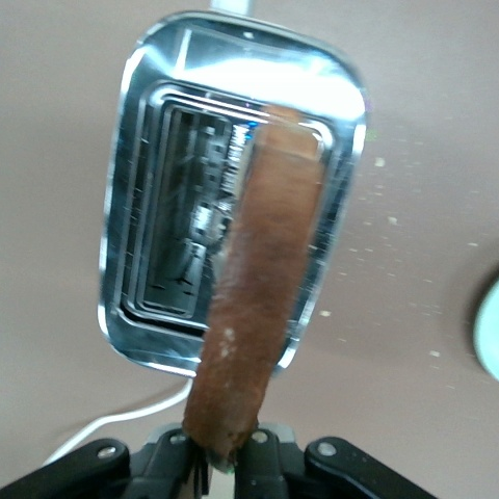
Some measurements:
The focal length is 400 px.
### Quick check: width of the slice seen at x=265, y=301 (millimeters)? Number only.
18

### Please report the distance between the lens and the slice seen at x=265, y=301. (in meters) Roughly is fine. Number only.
0.09

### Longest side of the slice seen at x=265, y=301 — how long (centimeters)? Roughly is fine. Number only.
8

